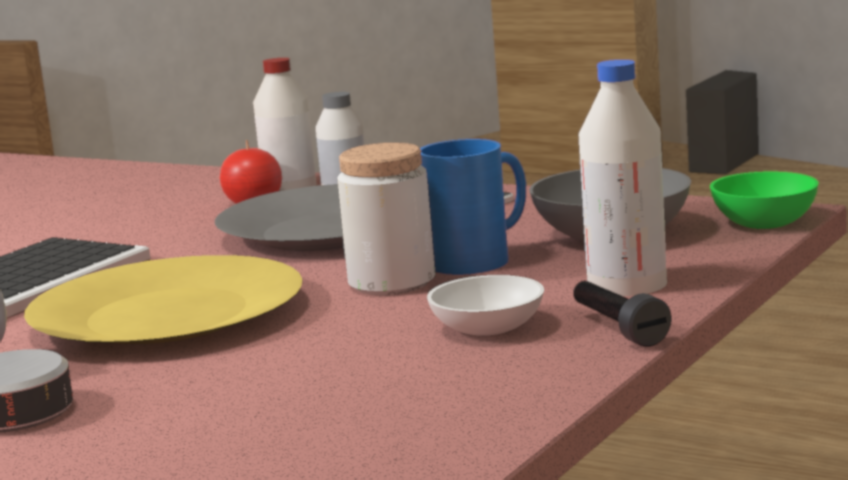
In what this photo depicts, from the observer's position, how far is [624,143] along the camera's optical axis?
4.135 ft

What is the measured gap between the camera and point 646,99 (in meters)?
4.255

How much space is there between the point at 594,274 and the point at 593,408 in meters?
0.256

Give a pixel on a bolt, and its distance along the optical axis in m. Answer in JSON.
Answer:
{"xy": [631, 314], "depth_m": 1.158}

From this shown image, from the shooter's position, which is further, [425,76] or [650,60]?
[425,76]

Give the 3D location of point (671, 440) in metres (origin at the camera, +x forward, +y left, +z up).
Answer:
(2.556, -0.402, -0.326)

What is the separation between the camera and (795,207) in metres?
1.426

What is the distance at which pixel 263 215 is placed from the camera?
1.615 meters

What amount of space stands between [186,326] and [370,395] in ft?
0.791

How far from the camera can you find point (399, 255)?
1337 millimetres

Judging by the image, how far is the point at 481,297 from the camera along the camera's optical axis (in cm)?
127.8

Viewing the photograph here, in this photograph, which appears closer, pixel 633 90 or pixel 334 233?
pixel 633 90

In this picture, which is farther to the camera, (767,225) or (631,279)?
(767,225)

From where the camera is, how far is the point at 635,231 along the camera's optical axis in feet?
4.200

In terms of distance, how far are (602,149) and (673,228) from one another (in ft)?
0.788

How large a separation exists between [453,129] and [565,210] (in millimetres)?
3550

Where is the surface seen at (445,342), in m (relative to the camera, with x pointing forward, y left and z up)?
(1.220, -0.017, -0.079)

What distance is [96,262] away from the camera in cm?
147.7
